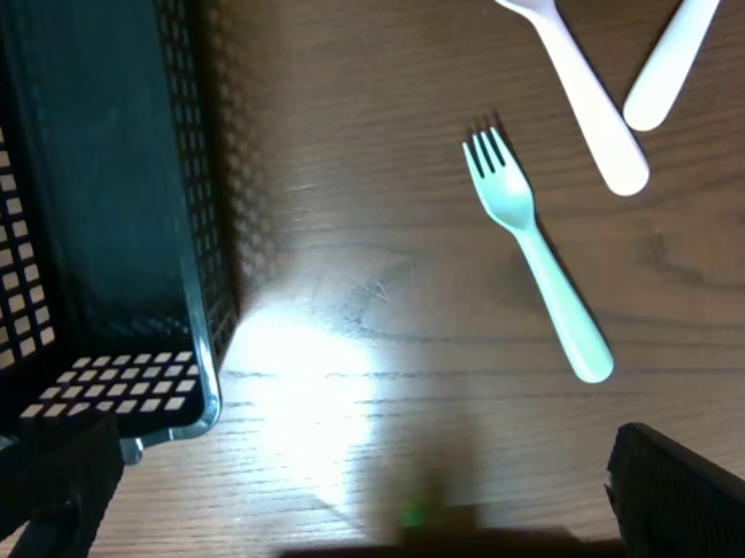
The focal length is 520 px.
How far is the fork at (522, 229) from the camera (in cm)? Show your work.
True size: about 15.8 cm
Edge pixels: (475, 134), (599, 381)
Size in the image = sqrt((599 - 475)^2 + (381 - 134)^2) = 276 px
Distance = focal length * true size / size in the image = 520 * 15.8 / 276 = 29.8 cm
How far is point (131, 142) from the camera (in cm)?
28.3
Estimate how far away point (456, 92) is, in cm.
27.0
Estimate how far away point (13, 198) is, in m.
0.272
